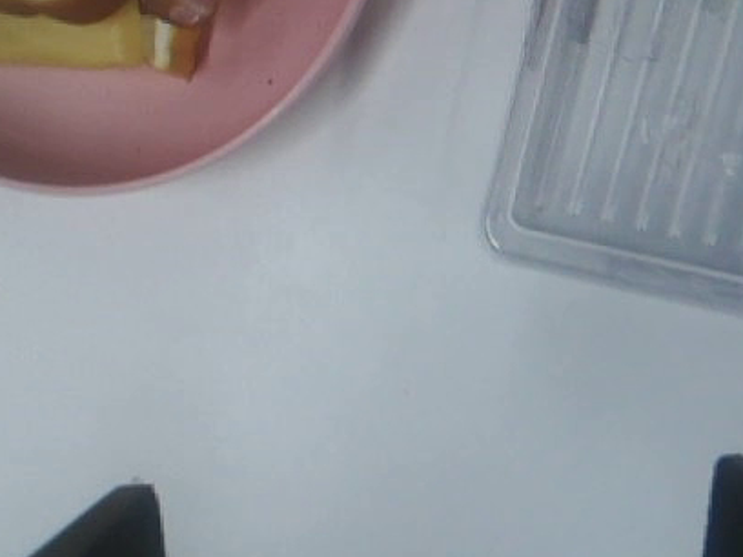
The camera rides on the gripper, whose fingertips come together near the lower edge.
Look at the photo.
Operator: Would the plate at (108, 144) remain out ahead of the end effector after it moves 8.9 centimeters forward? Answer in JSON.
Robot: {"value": true}
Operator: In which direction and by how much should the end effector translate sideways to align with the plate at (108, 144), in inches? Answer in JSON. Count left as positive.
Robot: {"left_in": 3.9}
